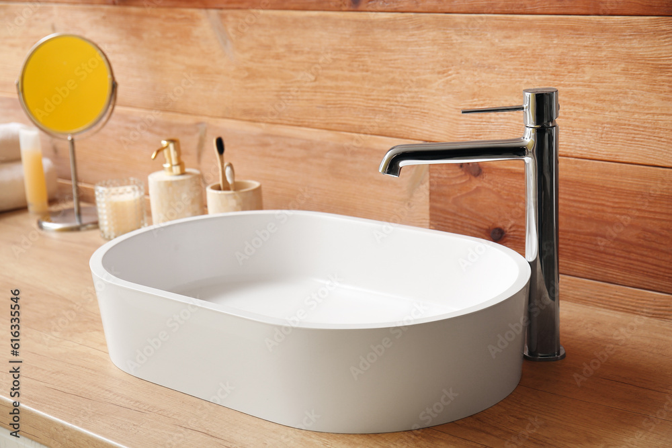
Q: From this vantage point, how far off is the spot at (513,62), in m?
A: 1.42 meters
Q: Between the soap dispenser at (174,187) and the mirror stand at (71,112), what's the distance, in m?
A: 0.25 meters
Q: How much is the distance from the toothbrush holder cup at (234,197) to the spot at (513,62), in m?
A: 0.45 meters
